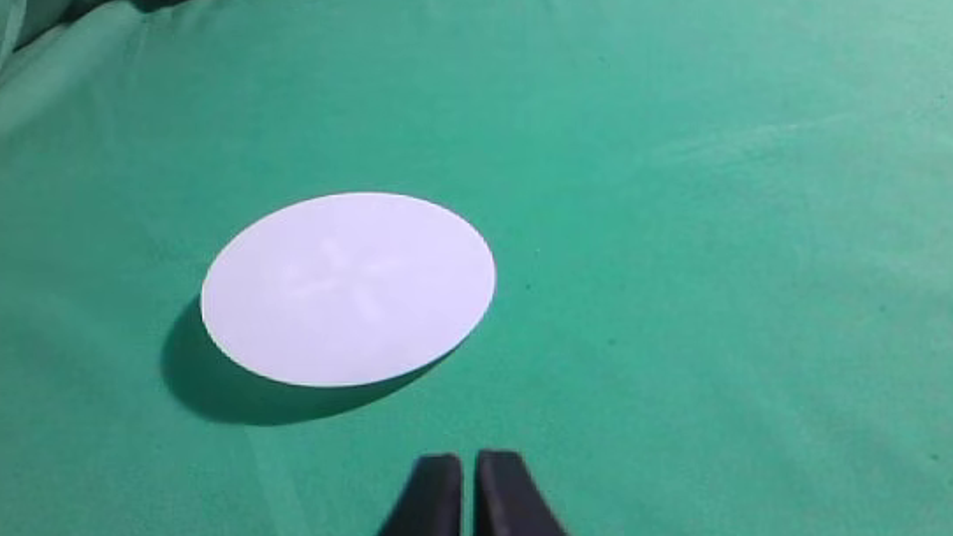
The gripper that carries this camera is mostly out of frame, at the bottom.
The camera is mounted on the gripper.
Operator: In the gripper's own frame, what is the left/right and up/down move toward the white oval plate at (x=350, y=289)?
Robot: Shift 4.6 cm left and 5.1 cm down.
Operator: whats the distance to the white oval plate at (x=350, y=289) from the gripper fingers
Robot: That's about 23.4 cm.
